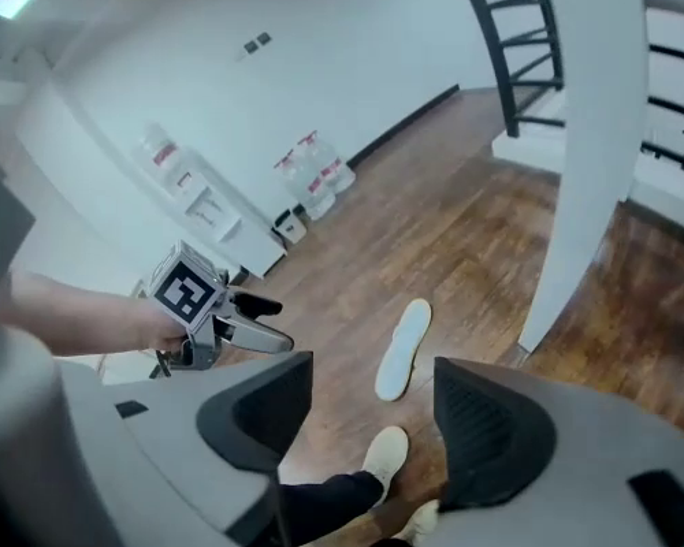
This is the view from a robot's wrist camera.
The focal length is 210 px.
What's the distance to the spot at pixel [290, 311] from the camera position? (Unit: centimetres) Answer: 133.6
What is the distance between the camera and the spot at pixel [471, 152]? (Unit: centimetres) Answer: 106.6
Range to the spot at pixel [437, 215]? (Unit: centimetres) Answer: 98.8
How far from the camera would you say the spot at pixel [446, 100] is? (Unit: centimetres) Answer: 177.9
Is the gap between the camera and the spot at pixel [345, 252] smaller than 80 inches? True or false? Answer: True.
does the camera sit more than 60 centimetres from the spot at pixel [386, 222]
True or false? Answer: True.
